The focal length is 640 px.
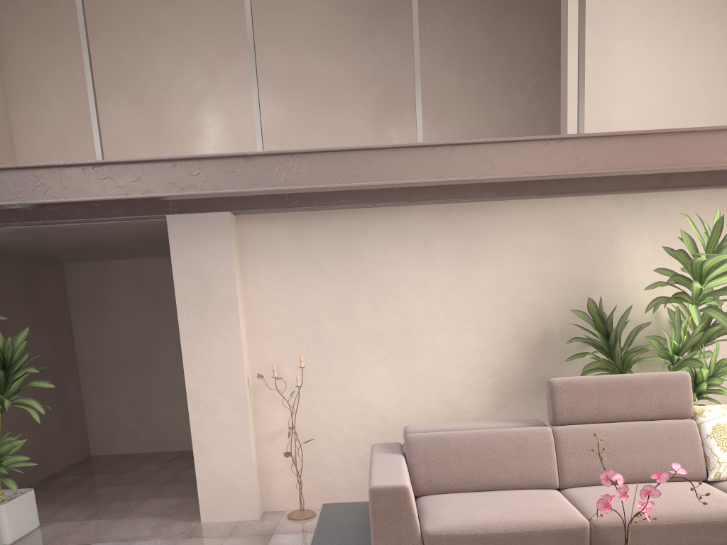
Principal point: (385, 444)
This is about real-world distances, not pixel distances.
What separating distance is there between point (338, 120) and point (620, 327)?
336 centimetres

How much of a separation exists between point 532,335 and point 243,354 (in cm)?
194

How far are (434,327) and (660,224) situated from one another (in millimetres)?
1624

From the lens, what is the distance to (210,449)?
433 cm

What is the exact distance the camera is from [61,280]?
6536 millimetres

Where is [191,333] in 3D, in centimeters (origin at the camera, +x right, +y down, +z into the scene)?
(-126, -72, 418)

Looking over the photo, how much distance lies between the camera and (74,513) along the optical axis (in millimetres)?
4827

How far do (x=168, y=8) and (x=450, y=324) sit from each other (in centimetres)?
398

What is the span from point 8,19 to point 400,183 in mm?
4597

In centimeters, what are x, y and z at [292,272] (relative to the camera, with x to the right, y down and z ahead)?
(-62, -114, 428)

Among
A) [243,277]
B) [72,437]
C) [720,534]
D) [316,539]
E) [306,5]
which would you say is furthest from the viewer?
[72,437]

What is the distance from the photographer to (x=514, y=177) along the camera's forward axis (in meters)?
3.48

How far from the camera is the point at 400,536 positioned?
2928 mm

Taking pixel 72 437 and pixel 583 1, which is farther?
pixel 72 437

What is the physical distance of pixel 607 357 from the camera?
160 inches

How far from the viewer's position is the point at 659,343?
3.76m

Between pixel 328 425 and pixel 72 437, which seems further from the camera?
pixel 72 437

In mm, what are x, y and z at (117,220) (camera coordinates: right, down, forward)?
(-1736, -1453, 4171)

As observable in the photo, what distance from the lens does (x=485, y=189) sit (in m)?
4.17

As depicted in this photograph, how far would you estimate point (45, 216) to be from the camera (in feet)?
13.8

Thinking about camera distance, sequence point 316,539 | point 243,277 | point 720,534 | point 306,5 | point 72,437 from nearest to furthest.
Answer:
1. point 720,534
2. point 316,539
3. point 243,277
4. point 306,5
5. point 72,437

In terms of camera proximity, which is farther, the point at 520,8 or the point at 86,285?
the point at 86,285

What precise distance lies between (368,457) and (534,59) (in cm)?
395
